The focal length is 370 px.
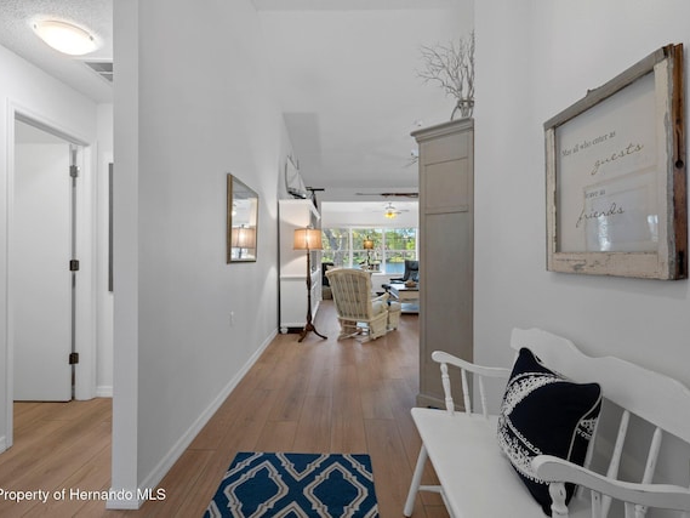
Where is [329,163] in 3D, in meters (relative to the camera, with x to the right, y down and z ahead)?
(-0.35, -2.06, 7.95)

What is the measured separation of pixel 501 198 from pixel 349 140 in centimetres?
527

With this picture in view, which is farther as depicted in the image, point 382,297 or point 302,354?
point 382,297

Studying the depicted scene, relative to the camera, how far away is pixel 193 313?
2252 mm

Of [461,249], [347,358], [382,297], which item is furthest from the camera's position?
[382,297]

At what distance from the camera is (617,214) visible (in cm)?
113

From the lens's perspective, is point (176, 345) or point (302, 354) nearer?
point (176, 345)

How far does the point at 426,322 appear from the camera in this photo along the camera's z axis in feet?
8.83

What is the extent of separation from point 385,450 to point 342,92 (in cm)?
477

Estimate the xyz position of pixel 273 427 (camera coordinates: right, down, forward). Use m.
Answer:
(-0.47, 1.09, 2.38)

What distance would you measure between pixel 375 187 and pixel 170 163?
25.4 ft

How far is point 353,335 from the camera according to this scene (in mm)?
5096

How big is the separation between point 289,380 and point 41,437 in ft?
5.72

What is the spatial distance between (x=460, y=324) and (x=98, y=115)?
318 cm

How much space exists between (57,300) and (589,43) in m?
3.52

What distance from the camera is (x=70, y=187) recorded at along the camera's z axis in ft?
9.07

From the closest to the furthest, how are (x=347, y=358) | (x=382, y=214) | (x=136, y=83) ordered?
(x=136, y=83) → (x=347, y=358) → (x=382, y=214)

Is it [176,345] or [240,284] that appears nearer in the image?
[176,345]

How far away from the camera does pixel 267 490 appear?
1.74 meters

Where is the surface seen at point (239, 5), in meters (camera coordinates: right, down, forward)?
(-0.96, -2.29, 3.31)

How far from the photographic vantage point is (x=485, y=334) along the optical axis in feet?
7.01

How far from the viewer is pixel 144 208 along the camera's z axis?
167cm

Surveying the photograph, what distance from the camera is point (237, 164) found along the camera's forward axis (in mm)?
3215
